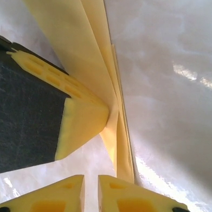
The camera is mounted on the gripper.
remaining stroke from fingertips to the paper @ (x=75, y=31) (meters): 0.09
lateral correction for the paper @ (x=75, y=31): left
